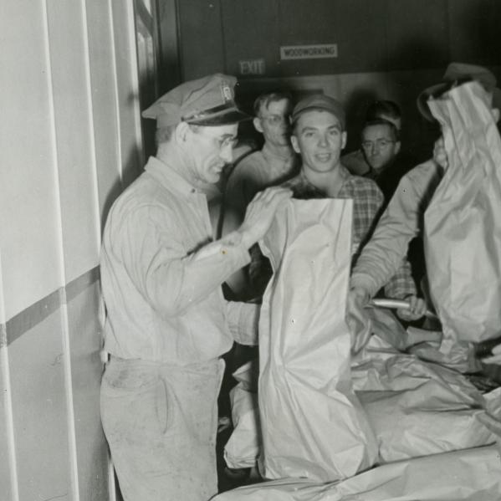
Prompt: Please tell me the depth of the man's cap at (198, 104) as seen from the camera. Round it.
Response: Around 3.1 m.

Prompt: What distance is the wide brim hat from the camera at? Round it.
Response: Around 3.8 m.

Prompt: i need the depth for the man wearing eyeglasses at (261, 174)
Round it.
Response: Around 4.4 m.

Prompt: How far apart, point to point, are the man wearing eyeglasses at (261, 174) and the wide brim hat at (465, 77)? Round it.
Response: Around 0.9 m.

